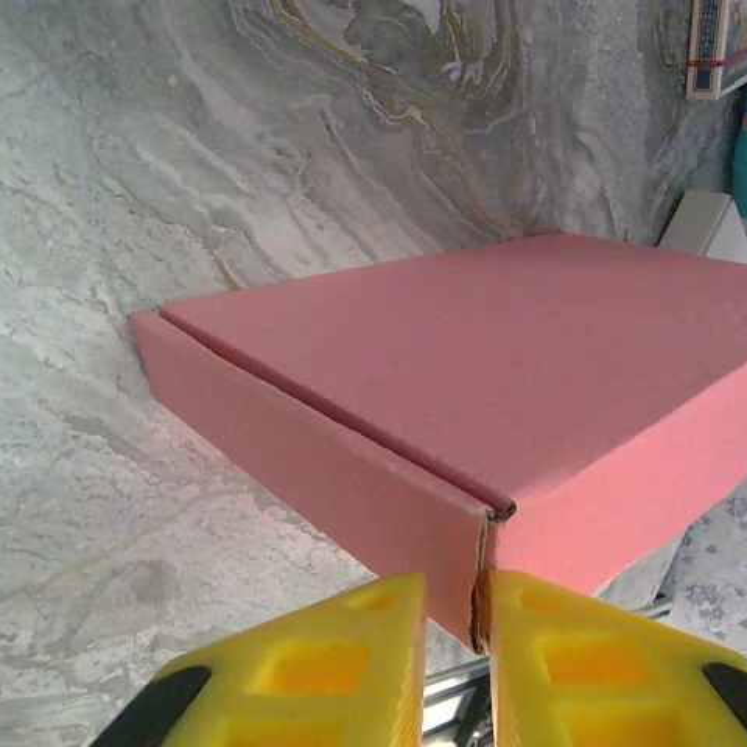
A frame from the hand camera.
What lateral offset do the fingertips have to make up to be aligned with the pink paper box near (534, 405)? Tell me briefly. It comes to 0.6 in right.
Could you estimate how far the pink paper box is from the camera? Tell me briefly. 4.7 in.
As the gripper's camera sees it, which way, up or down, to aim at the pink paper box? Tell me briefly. Up, in its own frame.
